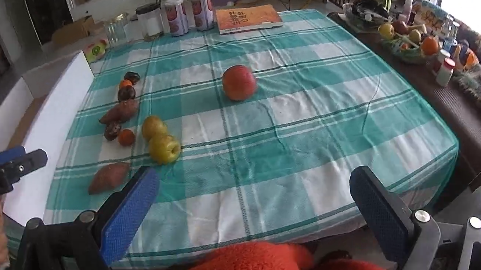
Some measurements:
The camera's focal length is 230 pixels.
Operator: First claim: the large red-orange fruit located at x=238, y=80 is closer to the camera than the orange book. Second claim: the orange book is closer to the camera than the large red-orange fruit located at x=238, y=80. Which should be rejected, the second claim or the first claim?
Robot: the second claim
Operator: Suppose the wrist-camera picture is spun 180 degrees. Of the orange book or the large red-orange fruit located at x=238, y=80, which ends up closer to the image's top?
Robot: the large red-orange fruit
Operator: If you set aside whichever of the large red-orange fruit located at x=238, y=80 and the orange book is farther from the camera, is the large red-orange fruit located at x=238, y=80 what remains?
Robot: yes
